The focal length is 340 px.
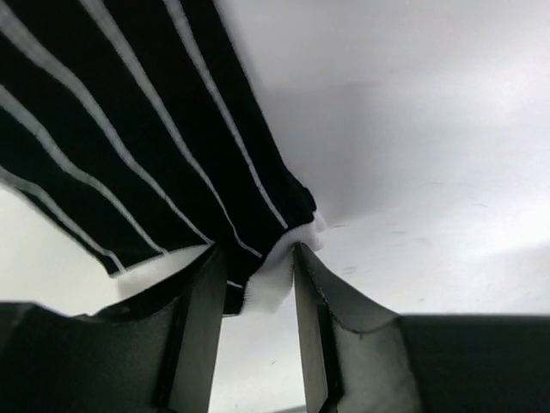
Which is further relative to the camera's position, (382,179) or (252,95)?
(382,179)

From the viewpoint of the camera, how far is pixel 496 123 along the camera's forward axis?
0.141 m

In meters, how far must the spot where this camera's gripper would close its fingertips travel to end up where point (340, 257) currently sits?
0.049

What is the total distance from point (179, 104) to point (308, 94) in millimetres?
43

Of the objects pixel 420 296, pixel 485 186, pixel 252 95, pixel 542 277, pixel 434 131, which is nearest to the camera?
pixel 252 95

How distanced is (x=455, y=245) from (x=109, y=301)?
18.7 centimetres

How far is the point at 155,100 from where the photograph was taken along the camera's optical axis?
0.109 m

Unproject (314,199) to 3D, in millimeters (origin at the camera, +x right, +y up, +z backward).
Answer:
(17, 4, -145)

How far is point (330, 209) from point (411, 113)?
51mm

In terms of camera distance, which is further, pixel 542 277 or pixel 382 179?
pixel 542 277

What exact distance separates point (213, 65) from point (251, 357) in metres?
0.186

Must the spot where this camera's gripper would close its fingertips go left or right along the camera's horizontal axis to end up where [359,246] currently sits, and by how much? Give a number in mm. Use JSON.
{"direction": "right", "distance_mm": 50}

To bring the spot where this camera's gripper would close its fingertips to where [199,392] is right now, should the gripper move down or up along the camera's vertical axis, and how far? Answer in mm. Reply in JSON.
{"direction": "down", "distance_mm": 37}

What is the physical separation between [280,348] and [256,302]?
61 millimetres

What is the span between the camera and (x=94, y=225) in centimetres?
13.3

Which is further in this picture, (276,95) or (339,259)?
(339,259)

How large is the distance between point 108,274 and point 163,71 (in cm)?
9.2

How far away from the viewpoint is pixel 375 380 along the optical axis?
0.043m

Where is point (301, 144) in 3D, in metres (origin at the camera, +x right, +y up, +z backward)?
(0.010, 0.024, -0.127)

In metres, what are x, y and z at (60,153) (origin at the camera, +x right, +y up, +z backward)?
(-0.072, 0.019, -0.113)

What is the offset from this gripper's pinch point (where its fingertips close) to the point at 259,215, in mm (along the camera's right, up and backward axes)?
(0, 15, 3)

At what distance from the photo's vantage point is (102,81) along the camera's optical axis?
0.335 ft

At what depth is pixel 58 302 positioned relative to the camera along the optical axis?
0.494ft

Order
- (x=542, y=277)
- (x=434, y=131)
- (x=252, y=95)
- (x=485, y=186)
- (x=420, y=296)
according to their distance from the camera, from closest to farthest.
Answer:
(x=252, y=95)
(x=434, y=131)
(x=485, y=186)
(x=420, y=296)
(x=542, y=277)

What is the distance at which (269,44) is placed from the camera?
101mm

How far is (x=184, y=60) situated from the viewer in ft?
0.337

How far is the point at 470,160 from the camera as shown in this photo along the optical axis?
0.497 ft
